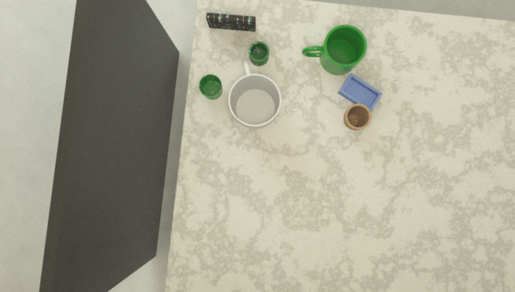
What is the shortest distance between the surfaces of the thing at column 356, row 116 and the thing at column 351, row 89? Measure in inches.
About 0.4 inches.
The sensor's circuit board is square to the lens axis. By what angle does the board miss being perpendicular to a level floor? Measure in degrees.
About 86 degrees.
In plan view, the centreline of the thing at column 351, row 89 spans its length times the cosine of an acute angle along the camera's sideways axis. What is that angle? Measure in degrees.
About 33 degrees.
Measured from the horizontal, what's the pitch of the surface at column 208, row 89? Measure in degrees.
About 0 degrees.
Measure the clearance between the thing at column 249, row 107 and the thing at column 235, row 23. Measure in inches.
About 3.3 inches.
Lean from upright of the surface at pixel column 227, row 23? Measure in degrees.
About 0 degrees.
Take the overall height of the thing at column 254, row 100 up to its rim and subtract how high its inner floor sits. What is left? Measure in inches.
About 4.6 inches.
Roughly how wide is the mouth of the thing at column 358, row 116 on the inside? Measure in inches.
About 1.7 inches.
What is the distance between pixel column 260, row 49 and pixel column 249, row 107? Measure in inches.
About 4.9 inches.
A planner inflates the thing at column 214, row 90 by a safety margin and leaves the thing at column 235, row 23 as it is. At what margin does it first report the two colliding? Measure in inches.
About 4.3 inches.
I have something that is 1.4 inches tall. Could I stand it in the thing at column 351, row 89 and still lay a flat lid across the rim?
No.
